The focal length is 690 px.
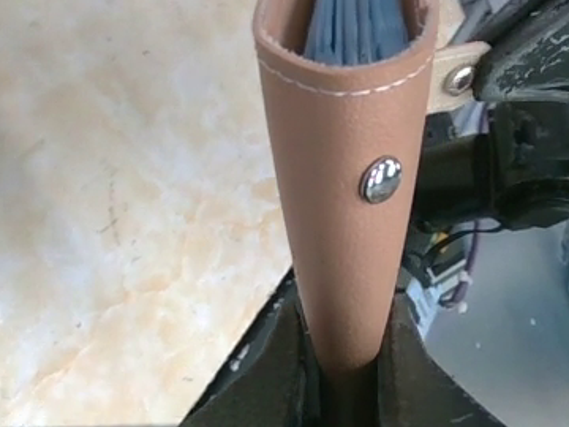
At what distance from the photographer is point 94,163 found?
30.7 centimetres

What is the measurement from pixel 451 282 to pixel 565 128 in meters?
0.172

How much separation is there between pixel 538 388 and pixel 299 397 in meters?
0.633

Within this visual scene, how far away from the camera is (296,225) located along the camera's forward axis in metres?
0.095

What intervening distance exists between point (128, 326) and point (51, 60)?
0.118 metres

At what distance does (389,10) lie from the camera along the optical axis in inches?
3.83

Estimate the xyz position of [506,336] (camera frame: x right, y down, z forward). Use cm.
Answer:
(20.8, 11.5, 62.0)

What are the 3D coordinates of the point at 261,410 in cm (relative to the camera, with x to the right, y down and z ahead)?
(-0.3, 2.5, 8.7)

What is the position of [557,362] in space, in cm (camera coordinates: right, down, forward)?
(29.8, 16.3, 71.6)

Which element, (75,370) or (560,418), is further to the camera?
(560,418)

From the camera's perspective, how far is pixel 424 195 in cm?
48.3

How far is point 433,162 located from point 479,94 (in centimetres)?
29.8

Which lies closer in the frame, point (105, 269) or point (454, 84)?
point (454, 84)

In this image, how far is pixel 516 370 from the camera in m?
0.624

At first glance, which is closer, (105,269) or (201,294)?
(105,269)

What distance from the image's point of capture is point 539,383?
66.8 cm

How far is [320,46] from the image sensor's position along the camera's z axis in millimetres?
93

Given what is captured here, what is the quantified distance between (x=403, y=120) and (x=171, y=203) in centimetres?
26.3

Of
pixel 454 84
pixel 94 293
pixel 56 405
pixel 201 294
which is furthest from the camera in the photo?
pixel 201 294

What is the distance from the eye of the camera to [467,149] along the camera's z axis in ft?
1.535

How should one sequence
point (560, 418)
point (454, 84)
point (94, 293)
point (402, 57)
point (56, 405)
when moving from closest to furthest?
point (402, 57) < point (454, 84) < point (56, 405) < point (94, 293) < point (560, 418)

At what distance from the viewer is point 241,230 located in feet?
1.224
